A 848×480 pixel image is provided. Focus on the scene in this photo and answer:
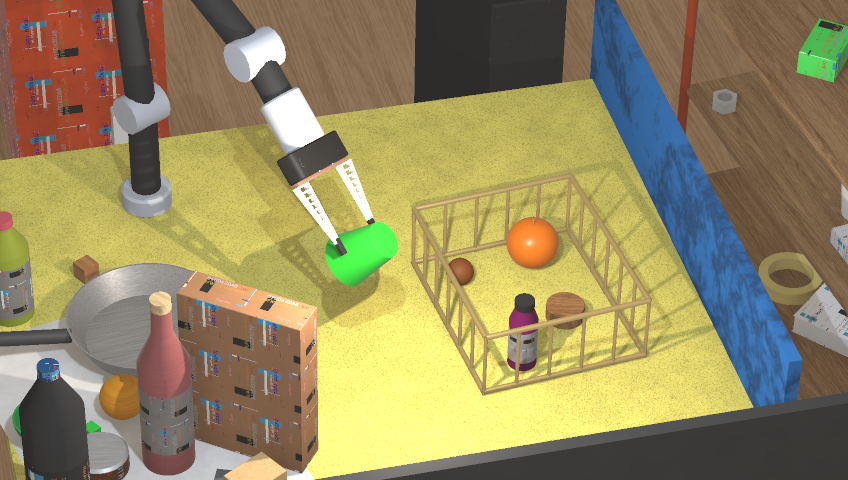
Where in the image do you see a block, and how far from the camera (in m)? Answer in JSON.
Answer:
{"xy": [85, 269], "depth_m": 4.385}

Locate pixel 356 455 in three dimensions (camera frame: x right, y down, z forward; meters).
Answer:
(-0.097, 0.310, 4.122)

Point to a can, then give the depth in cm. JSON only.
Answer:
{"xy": [107, 456], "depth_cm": 406.2}

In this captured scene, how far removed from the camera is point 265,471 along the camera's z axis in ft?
13.23

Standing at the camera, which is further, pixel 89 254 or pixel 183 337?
pixel 89 254

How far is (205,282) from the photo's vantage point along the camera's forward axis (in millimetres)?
3990

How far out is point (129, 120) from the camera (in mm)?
4410

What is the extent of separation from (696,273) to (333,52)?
2.00 metres

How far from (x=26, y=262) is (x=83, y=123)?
145.7 centimetres

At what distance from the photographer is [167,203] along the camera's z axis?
4.53 m

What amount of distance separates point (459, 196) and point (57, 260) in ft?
2.07

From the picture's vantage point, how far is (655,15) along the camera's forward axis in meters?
6.37

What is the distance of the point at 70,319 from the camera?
4279 mm

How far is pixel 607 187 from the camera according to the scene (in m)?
4.61

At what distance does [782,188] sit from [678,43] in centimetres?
174.5

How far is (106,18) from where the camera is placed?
18.218 feet

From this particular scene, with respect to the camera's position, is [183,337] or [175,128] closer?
[183,337]

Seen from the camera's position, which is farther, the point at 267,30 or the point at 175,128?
the point at 175,128

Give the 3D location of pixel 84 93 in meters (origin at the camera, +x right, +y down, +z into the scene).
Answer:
(-0.670, -0.289, 5.653)
